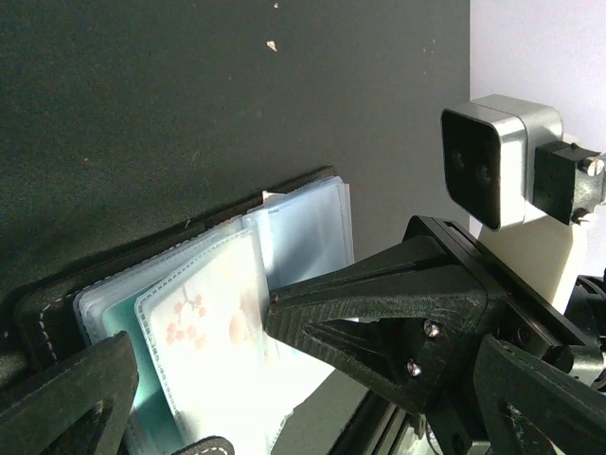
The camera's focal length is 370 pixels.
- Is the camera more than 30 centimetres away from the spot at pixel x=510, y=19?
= Yes.
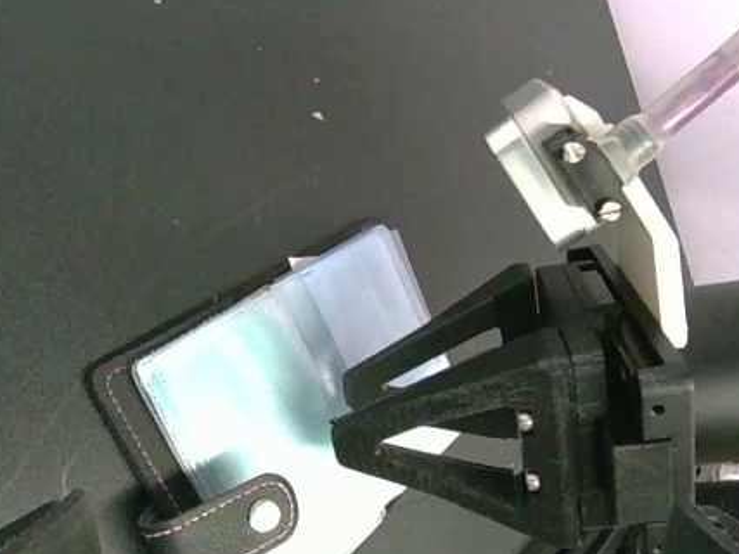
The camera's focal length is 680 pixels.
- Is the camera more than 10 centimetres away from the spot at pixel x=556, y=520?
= Yes.
